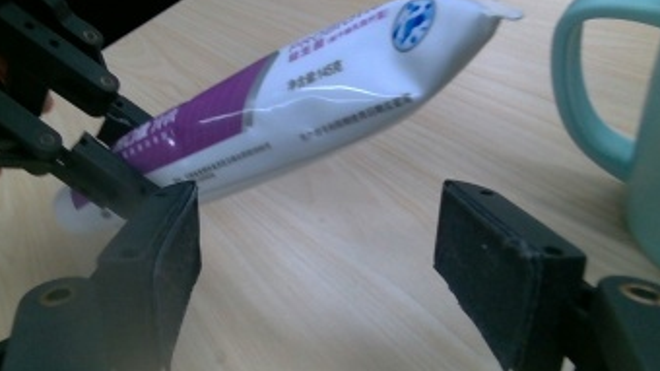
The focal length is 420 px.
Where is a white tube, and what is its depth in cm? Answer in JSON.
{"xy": [352, 78], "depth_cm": 11.4}
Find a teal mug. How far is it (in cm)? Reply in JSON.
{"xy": [649, 160], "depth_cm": 14.5}
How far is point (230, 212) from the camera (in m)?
0.254
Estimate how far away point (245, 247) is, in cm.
23.3
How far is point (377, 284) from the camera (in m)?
0.194
